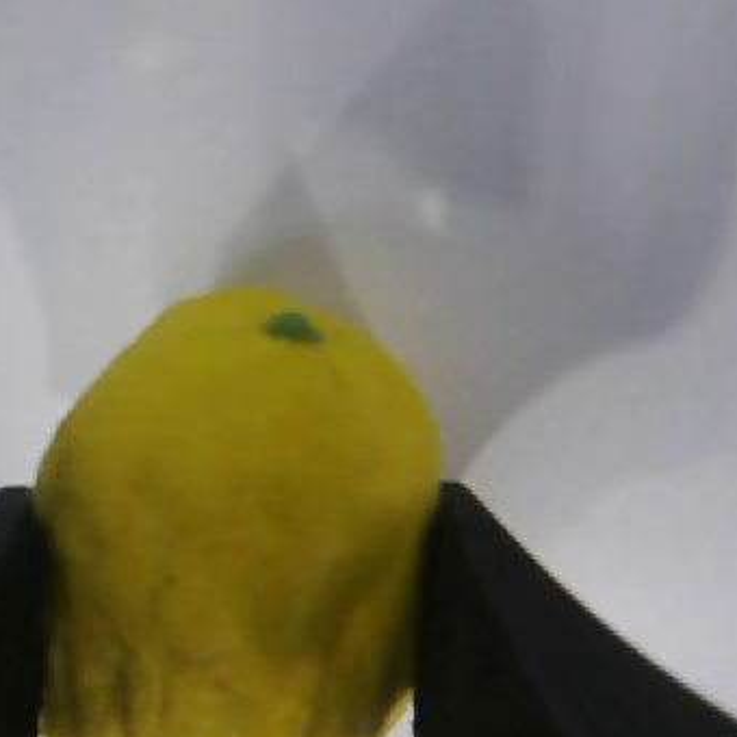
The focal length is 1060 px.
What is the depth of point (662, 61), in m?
0.115
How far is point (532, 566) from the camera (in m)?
0.099
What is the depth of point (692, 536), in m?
0.132
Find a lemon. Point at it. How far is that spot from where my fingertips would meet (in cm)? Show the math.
Where the fingertips would meet: pixel (225, 558), depth ~ 12.1 cm
Lemon: pixel (239, 495), depth ~ 10.0 cm
Forward = object depth - fingertip depth = 10.0 - 12.1 = -2.1 cm
Right of the fingertips ~ 0.1 cm
Down from the fingertips ~ -1.0 cm
Straight-line distance = sqrt(forward**2 + right**2 + down**2) = sqrt((-2.1)**2 + 0.1**2 + (-1.0)**2) = 2.3 cm
